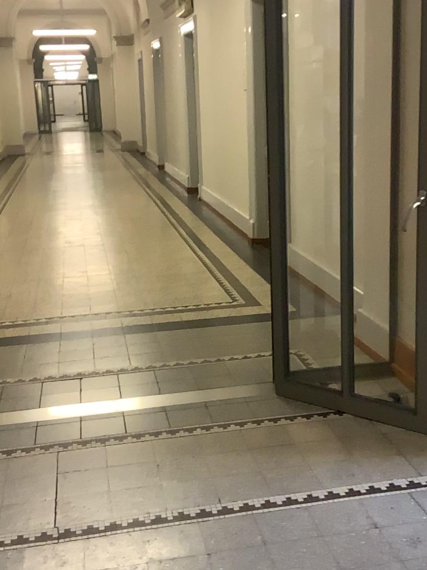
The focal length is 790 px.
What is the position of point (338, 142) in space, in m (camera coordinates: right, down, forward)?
(0.61, -0.69, 3.80)

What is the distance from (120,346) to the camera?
477 cm

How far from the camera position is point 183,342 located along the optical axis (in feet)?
15.8

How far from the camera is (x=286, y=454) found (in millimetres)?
3336

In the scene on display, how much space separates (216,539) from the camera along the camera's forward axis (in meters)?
2.73

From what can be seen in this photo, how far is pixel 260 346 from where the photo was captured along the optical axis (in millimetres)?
4685

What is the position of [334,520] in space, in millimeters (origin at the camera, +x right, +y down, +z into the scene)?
(430, 831, 2814)

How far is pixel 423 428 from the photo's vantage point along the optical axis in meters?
3.45

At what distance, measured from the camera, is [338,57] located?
12.5 ft

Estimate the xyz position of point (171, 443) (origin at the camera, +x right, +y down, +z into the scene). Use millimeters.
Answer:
(-181, 689, 3484)

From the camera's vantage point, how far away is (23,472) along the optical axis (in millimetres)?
3254

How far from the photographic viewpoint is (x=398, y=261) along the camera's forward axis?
3456 mm
